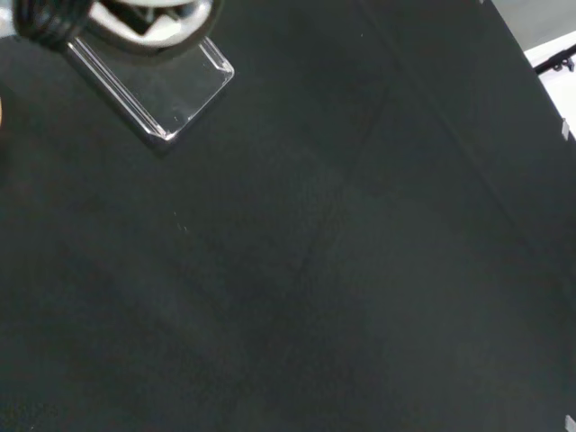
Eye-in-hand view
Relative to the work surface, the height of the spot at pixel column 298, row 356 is 0.0 centimeters.
